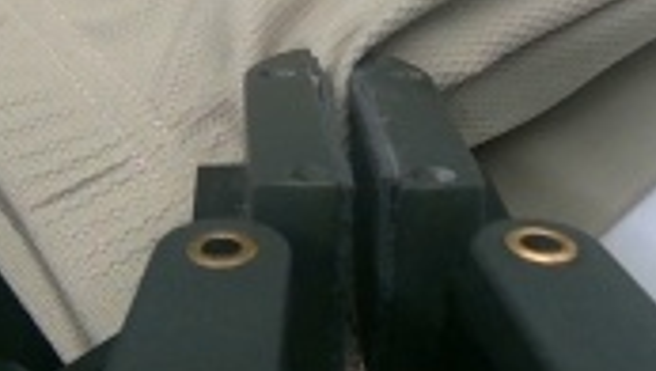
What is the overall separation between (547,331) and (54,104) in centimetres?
8.5

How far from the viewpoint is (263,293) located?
0.219ft

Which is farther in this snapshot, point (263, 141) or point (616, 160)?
point (616, 160)

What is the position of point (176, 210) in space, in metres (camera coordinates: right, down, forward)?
(-0.020, 0.003, 0.109)

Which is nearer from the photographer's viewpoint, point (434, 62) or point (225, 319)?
point (225, 319)

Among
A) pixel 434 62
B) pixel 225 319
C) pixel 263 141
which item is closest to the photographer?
pixel 225 319

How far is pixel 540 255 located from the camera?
0.239ft

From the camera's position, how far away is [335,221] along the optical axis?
3.15 inches

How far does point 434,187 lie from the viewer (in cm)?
7.8

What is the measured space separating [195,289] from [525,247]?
0.030m

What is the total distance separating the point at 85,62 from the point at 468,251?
76 mm

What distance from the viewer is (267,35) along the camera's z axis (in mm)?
126

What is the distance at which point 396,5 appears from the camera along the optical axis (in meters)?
0.114

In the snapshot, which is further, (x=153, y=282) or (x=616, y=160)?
(x=616, y=160)

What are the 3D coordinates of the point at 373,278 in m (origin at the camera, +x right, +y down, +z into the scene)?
(0.004, 0.009, 0.084)

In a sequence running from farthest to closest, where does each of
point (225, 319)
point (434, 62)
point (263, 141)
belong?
point (434, 62) > point (263, 141) > point (225, 319)

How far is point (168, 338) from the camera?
0.062 meters

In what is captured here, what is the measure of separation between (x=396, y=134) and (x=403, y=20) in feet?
0.107

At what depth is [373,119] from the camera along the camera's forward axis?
0.091m

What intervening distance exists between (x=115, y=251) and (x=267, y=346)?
0.172 feet

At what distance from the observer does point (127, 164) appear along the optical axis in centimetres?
11.4

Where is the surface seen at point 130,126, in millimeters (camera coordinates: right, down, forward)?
(-29, -9, 117)
